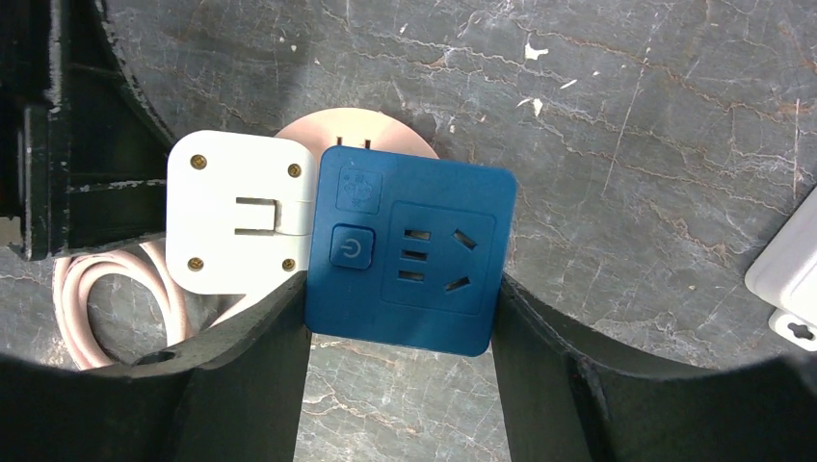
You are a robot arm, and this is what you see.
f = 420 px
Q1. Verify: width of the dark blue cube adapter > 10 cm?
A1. No

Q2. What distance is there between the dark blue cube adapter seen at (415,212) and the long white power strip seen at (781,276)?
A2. Approximately 17.9 cm

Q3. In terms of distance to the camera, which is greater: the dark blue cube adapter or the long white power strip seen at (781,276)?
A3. The long white power strip

